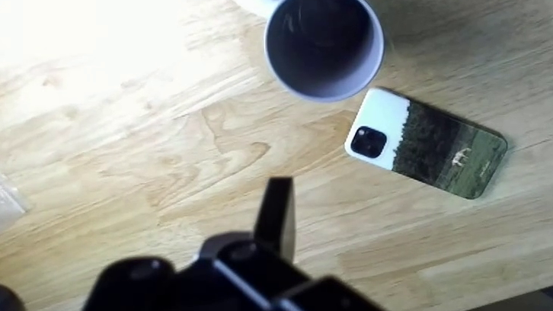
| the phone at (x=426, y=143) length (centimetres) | 15 |
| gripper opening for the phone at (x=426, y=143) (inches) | 3 |
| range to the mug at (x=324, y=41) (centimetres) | 51 |
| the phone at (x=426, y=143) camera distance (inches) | 21 |
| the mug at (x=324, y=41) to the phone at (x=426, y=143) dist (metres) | 0.14 |
